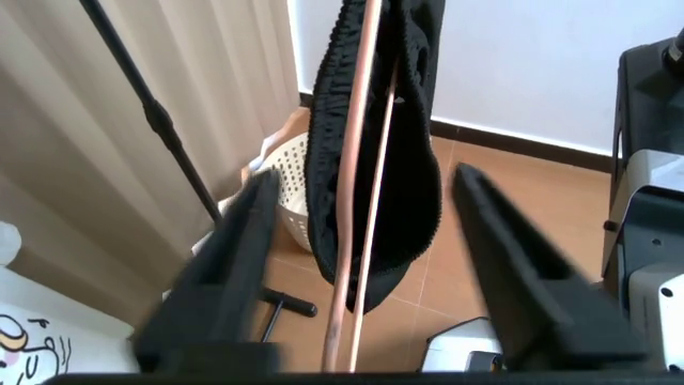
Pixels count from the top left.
Can you tell how far the spot at 646,20 is from the camera, in m?
About 1.06 m from the camera.
Can you tell how far the spot at 651,180 is from the camera, in m?
About 0.33 m from the camera.
Can you tell how far the spot at 581,167 is from the camera, in m?
About 1.50 m from the camera.
